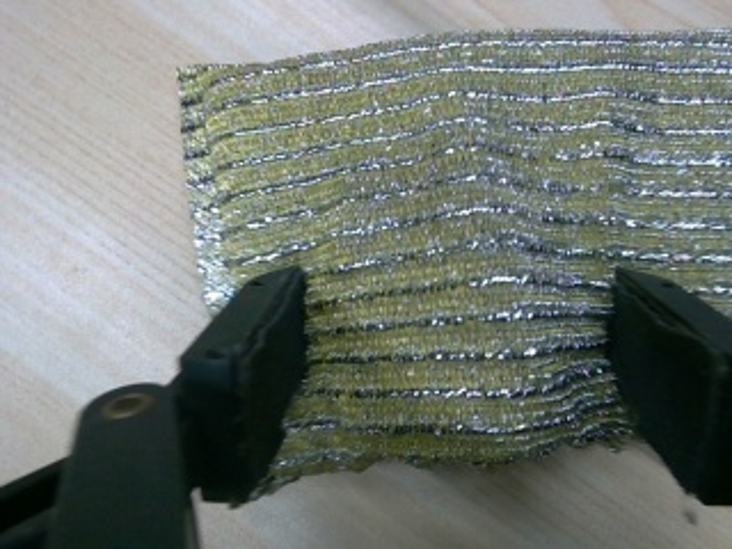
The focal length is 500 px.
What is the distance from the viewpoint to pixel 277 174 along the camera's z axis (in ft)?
0.320

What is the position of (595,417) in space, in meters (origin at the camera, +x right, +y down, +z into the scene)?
(0.042, 0.026, 0.086)

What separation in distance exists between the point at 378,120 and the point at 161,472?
70mm

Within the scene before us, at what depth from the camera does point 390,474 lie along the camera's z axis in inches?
4.30

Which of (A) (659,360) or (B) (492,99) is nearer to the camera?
(A) (659,360)

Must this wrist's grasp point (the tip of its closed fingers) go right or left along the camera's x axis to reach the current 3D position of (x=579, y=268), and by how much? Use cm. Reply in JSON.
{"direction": "right", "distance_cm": 2.0}

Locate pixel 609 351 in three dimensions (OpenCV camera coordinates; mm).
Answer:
(44, 14, 87)

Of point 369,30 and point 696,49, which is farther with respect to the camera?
point 369,30

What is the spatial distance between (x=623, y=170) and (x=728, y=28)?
0.058 m

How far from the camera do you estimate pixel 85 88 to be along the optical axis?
124mm

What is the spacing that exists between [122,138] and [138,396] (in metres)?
0.077

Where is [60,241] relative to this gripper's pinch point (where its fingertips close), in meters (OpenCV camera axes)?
(-0.089, -0.016, 0.009)

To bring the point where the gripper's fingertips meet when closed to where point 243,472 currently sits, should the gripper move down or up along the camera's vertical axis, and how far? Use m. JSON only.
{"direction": "down", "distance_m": 0.018}

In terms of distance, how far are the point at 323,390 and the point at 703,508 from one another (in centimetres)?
8.9

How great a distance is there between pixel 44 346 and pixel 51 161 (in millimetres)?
43

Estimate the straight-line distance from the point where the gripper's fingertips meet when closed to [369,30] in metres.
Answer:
0.070

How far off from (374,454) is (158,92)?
0.097 metres

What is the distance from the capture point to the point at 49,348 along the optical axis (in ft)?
0.387

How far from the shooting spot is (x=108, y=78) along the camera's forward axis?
0.405 feet

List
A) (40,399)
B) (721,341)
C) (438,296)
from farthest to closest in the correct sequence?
(40,399) → (438,296) → (721,341)

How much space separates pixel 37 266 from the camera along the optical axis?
12.0cm

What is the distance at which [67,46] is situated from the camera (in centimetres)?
12.5

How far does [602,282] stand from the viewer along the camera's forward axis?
8.8 cm

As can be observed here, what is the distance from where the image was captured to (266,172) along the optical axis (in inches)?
3.85

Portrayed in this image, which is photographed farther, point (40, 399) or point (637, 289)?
point (40, 399)

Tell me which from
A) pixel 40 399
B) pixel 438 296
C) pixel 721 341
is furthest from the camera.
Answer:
pixel 40 399

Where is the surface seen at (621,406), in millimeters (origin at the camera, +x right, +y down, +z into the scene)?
(47, 24, 86)
